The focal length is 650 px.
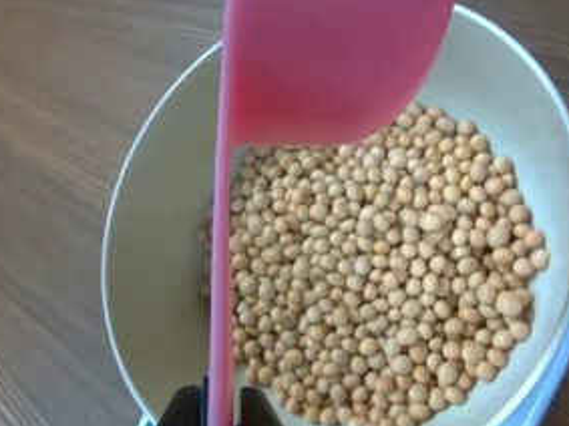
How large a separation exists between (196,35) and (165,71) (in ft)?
0.099

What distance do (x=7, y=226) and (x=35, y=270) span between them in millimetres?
51

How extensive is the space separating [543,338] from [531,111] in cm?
6.8

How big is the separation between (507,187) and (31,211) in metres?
0.319

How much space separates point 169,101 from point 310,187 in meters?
0.066

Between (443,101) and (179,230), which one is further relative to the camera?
(179,230)

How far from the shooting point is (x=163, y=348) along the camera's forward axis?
0.805 feet

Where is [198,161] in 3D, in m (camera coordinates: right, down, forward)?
(-0.037, -0.022, 0.274)

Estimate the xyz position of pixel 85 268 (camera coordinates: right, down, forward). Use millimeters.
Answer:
(-123, 34, 394)

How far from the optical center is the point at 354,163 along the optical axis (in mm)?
262

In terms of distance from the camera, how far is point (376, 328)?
0.782 ft

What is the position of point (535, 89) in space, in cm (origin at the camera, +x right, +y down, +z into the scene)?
(7.2, -3.6, 19.3)

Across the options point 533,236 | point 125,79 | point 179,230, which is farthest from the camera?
point 125,79

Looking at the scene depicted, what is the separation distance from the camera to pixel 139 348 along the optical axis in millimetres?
237

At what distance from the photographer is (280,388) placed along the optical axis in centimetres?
25.3

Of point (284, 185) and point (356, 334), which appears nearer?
point (356, 334)

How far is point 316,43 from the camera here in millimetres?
94

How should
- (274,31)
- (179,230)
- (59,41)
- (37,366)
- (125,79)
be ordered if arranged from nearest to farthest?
(274,31) → (179,230) → (37,366) → (125,79) → (59,41)

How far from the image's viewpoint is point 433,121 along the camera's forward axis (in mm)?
258

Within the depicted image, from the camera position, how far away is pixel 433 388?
0.757 ft

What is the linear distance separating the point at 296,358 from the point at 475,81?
0.119m

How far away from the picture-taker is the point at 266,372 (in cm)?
25.7

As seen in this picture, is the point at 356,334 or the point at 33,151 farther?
the point at 33,151
